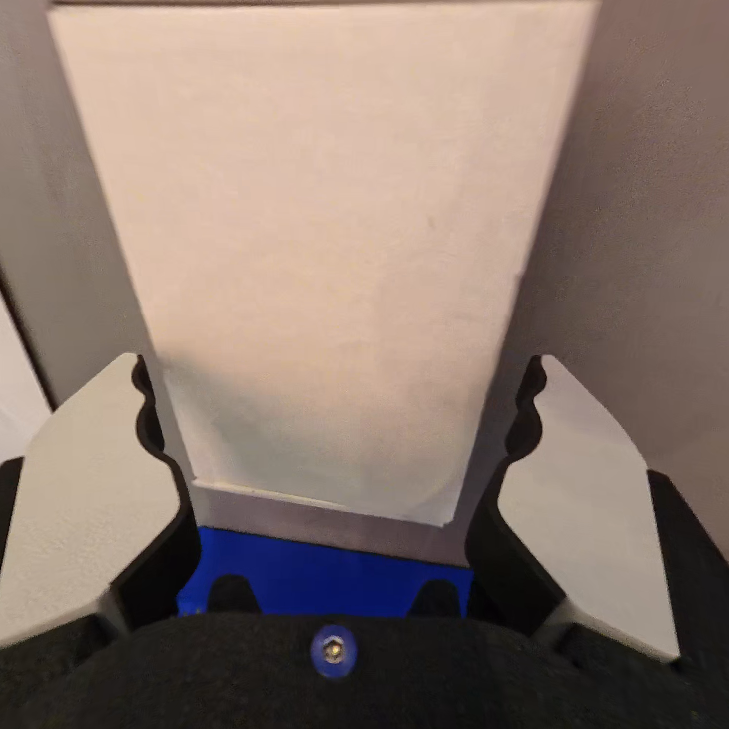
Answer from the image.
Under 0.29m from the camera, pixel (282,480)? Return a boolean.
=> True
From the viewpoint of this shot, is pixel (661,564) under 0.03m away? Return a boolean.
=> False
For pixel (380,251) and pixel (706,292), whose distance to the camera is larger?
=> pixel (706,292)
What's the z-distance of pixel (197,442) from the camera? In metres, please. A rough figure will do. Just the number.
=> 0.14
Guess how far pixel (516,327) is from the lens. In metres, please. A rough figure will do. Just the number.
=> 0.17
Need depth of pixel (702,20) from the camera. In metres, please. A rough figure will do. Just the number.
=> 0.12
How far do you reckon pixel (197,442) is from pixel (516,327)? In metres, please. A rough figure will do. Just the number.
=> 0.13
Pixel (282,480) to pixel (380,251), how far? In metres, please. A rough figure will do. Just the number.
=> 0.10
